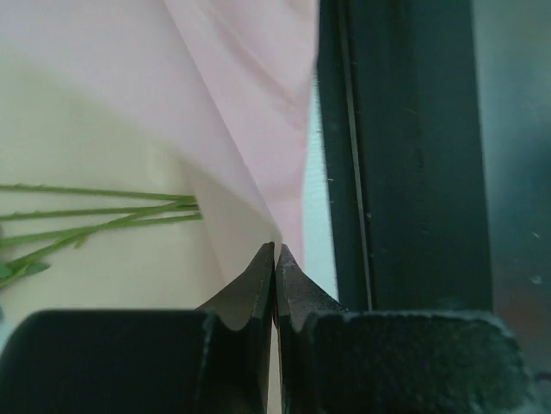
Input: How far does the camera sit from the surface at (156, 254), in metres? Digits only.
Output: 0.308
Input: What depth does the camera see the surface at (471, 67) at, in metres? Digits only.
Output: 0.342
Input: What's the camera's distance to the surface at (61, 284), in metres? Digits only.
Output: 0.297
Input: i need the depth for the surface at (133, 261)
Give it in metres. Digits only.
Output: 0.305
